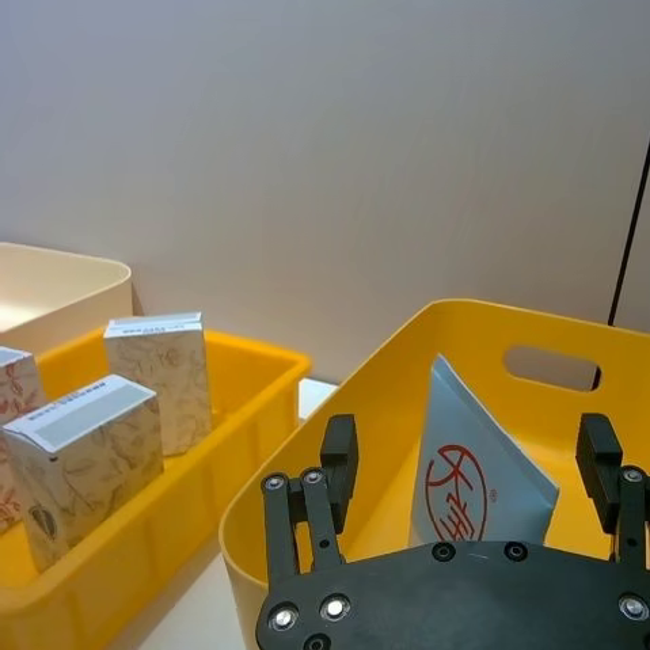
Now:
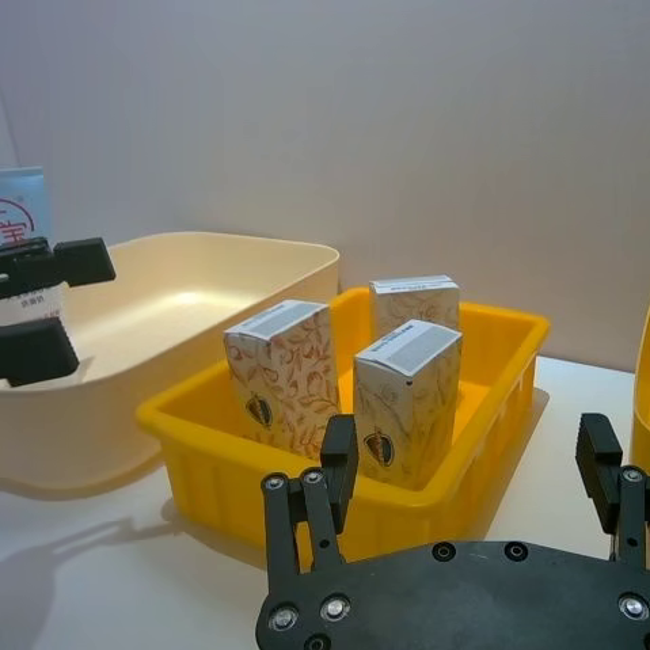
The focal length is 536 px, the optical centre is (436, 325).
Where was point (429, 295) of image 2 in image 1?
[167, 338]
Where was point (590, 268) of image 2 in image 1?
[376, 300]
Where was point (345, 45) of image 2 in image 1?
[119, 51]
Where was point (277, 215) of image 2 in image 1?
[66, 225]
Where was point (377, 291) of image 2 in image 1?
[107, 334]
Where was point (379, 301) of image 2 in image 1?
[107, 345]
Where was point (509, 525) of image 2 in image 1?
[211, 588]
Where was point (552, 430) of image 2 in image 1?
hidden
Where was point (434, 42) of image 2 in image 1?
[210, 59]
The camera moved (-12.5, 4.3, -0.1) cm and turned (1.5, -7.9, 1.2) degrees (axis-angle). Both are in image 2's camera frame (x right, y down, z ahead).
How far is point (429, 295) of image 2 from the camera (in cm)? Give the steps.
Same point in image 1: (167, 338)
Lens distortion: small
Corrected for the turn = (167, 338) rotated by (-1.5, 7.9, -1.2) degrees = (254, 356)
Shift in x = 254 - 429 = -175 px
Pixels from centre = 254 - 436 = -182 px
Depth = (focal length * move right - pixels from centre * move ahead) / shift = (536 * (-12.5) - (-182) * (-0.1)) / (-175) = (-6700 - 18.2) / (-175) = -6718.2 / (-175) = 38.4 cm
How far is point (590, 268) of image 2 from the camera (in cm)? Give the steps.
Same point in image 1: (376, 300)
Lens distortion: small
Corrected for the turn = (376, 300) rotated by (-1.5, 7.9, -1.2) degrees = (450, 315)
Shift in x = 450 - 590 = -140 px
Pixels from centre = 450 - 436 = 14 px
Depth = (focal length * move right - pixels from centre * move ahead) / shift = (536 * (-12.5) - 14 * (-0.1)) / (-140) = (-6700 - (-1.4)) / (-140) = -6698.6 / (-140) = 47.8 cm
